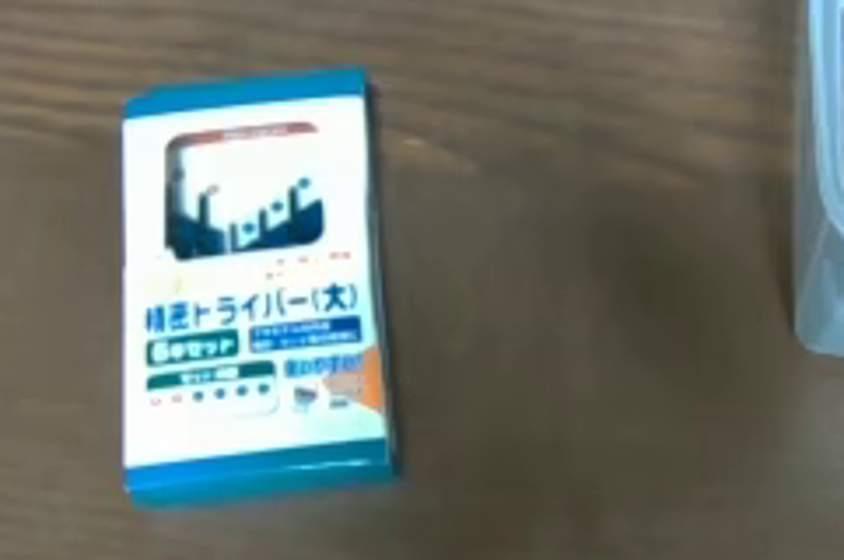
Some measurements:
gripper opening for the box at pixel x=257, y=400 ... 7.7 centimeters.
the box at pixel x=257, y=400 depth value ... 33.1 centimeters.
